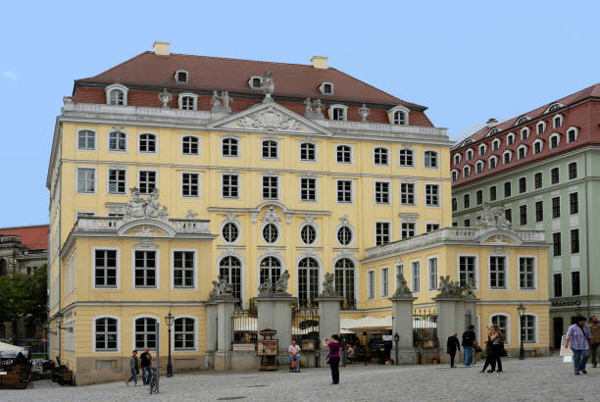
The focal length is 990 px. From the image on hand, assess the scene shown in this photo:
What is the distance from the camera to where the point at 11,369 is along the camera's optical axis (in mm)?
48156

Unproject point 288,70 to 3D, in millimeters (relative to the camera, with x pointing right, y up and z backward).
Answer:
(-866, 10050, -75750)

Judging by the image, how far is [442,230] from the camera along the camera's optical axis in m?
57.3

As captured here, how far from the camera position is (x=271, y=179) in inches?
2670

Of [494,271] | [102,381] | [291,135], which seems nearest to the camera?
[102,381]

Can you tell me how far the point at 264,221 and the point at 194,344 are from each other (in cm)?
1881

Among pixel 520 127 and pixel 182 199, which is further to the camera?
pixel 520 127

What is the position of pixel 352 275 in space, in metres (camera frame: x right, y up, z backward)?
(3.65, -5.14, -68.56)

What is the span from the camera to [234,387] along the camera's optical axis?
3378 centimetres

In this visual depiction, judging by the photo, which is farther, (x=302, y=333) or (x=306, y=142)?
(x=306, y=142)

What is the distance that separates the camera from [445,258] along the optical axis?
5653cm

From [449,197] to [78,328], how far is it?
32412mm

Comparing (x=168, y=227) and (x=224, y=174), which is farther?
(x=224, y=174)

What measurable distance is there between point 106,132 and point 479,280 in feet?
84.9

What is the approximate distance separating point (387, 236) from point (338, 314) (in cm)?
2166

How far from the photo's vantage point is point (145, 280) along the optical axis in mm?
49875

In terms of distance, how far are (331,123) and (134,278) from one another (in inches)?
966

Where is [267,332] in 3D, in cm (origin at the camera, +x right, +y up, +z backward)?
(-155, -621, -4647)

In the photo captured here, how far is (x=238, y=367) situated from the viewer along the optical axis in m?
46.5

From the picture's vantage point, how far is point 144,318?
4941cm

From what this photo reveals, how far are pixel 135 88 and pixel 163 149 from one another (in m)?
4.85

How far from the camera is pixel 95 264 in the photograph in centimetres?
4931

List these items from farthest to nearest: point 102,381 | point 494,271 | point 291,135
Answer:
1. point 291,135
2. point 494,271
3. point 102,381
